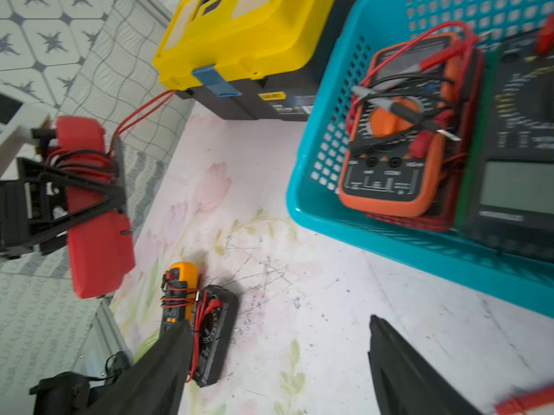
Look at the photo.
If this image were rotated 180 degrees, which side of the black multimeter at (543, 211) would the gripper be on, left or right?
right
In which direction, left or right, would the black multimeter at (543, 211) travel across the frame if it were brought toward the middle?
left
